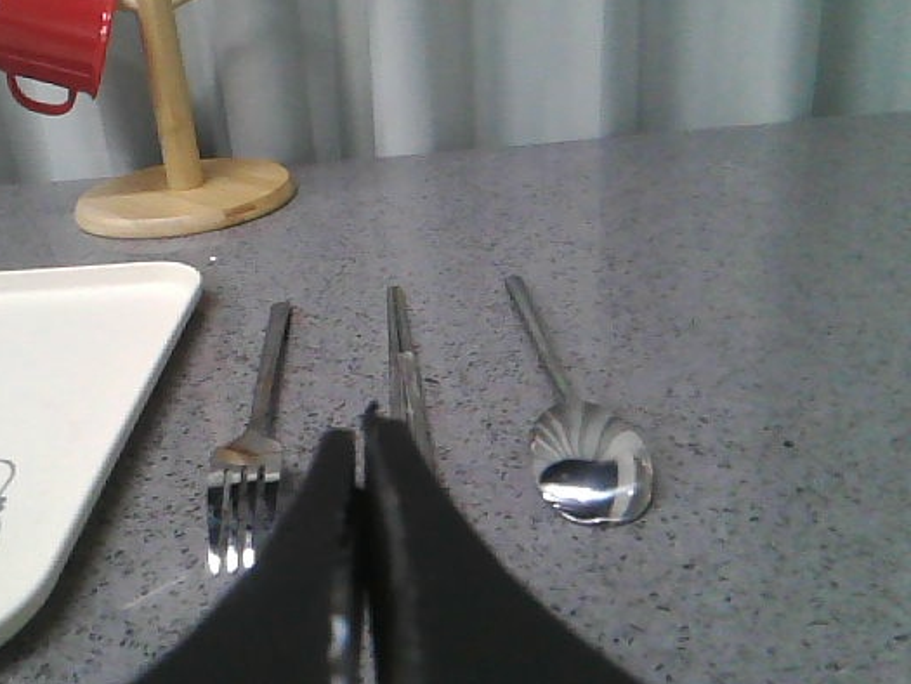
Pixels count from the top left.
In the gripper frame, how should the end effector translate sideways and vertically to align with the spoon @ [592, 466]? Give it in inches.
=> It's 2.9 inches right and 3.4 inches down in the gripper's frame.
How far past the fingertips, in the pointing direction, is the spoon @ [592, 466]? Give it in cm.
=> 13.3 centimetres more.
